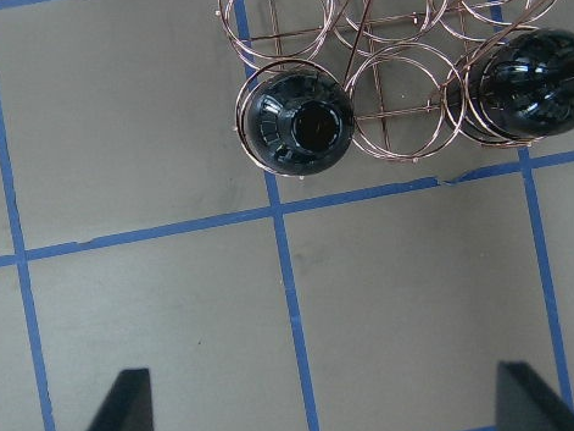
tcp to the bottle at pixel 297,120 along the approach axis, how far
125mm
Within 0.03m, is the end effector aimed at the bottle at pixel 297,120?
no
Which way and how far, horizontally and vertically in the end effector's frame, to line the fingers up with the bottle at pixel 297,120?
2mm to the left and 68mm up
